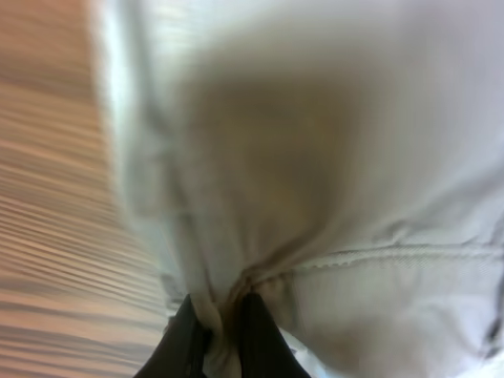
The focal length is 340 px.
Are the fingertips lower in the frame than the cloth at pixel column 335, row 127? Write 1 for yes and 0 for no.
1
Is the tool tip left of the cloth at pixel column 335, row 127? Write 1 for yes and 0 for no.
1
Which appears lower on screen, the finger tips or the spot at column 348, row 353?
the spot at column 348, row 353
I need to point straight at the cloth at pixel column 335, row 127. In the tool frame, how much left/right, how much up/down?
right by 3.9 cm and up by 4.1 cm
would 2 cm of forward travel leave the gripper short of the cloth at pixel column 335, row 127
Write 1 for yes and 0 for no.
1
